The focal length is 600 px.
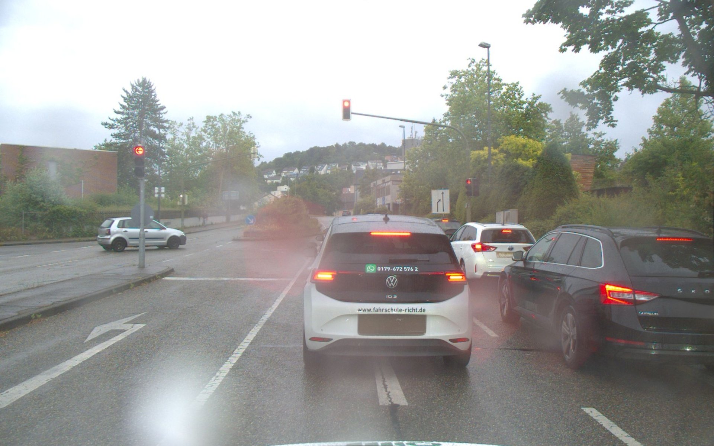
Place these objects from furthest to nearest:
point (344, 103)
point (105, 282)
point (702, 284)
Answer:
point (344, 103) > point (105, 282) > point (702, 284)

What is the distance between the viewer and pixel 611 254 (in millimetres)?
5867

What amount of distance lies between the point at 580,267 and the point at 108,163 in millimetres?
80808

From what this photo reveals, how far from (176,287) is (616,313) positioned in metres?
9.84

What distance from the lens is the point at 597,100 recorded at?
15.8 meters

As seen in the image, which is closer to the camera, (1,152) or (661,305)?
(661,305)

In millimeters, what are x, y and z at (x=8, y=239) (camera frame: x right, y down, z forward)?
(-22439, 1225, 38034)

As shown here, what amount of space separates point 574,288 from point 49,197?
42.3m

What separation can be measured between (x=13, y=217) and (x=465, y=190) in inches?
1157

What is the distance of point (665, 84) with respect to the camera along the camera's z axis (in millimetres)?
15606

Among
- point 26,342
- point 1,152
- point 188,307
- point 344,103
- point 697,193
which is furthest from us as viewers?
point 1,152

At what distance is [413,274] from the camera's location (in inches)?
225

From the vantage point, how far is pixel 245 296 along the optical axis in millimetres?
11899

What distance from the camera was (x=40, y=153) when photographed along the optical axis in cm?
7385

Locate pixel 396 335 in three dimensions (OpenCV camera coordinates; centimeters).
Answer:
(32, 105, 569)

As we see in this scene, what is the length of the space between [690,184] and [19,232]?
39.2 meters

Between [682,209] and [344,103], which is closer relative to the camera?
[682,209]

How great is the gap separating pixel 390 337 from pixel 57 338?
15.0 feet

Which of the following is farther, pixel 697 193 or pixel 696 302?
pixel 697 193

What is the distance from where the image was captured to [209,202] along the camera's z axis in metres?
72.3

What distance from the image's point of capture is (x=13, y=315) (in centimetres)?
859

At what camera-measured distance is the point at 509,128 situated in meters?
56.0

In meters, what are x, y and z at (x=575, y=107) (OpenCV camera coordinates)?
(5.58, -2.81, 15.76)
